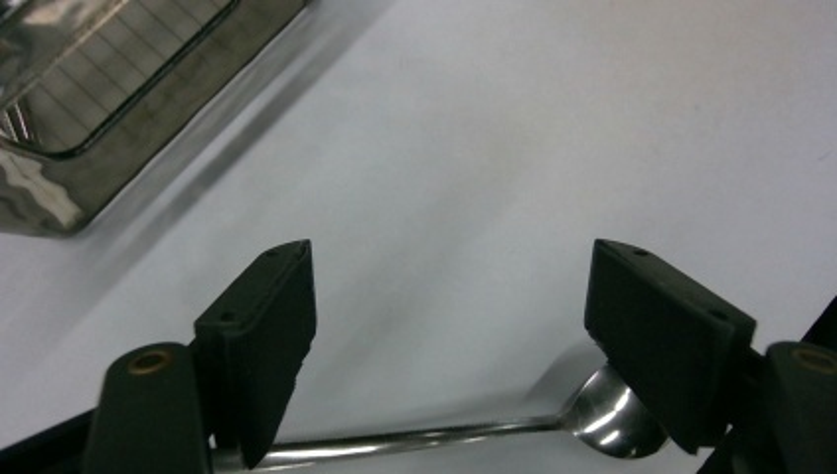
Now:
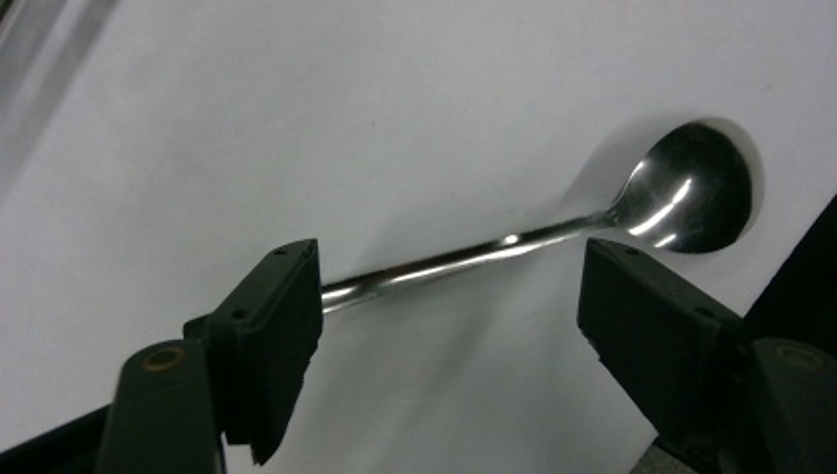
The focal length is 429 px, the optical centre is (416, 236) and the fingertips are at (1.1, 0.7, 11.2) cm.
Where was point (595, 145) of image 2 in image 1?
[557, 355]
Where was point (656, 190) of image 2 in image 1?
[600, 402]
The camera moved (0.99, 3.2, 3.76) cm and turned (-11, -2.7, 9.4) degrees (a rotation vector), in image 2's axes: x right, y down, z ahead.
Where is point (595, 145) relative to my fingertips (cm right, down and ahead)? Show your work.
Same point in image 1: (557, 355)
Lens distortion: small
Without the rotation = (557, 355) rotated by (11, 2.7, -9.4) degrees = (586, 246)
Shift in y = 246 - 145 = 101 px
Pixels from centre = 246 - 236 = 10 px
Depth = (focal length × move down - pixels from centre × move ahead) / shift = (429 × 3.2 - 10 × 3.76) / 101 = (1372.8 - 37.6) / 101 = 1335.2 / 101 = 13.2 cm
Right of the camera = (x - centre x) × depth / focal length = (595 - 416) × 13.2 / 429 = 5.5 cm
Down from the camera = (y - centre y) × depth / focal length = (145 - 236) × 13.2 / 429 = -2.8 cm
From the fingertips = (right, down, depth) - fingertips = (5.5, -2.8, 13.2) - (1.1, 0.7, 11.2) = (4.4, -3.5, 2.0) cm
Is that point where the fingertips would close? no
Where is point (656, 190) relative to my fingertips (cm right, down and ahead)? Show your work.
Same point in image 1: (600, 402)
Lens distortion: small
Without the rotation = (600, 402) rotated by (11, 2.7, -9.4) degrees = (633, 283)
Shift in y = 283 - 190 = 93 px
Pixels from centre = 283 - 236 = 47 px
Depth = (focal length × move down - pixels from centre × move ahead) / shift = (429 × 3.2 - 47 × 3.76) / 93 = (1372.8 - 176.72) / 93 = 1196.08 / 93 = 12.9 cm
Right of the camera = (x - centre x) × depth / focal length = (656 - 416) × 12.9 / 429 = 7.2 cm
Down from the camera = (y - centre y) × depth / focal length = (190 - 236) × 12.9 / 429 = -1.4 cm
From the fingertips = (right, down, depth) - fingertips = (7.2, -1.4, 12.9) - (1.1, 0.7, 11.2) = (6.1, -2.1, 1.7) cm
Is that point where the fingertips would close? no
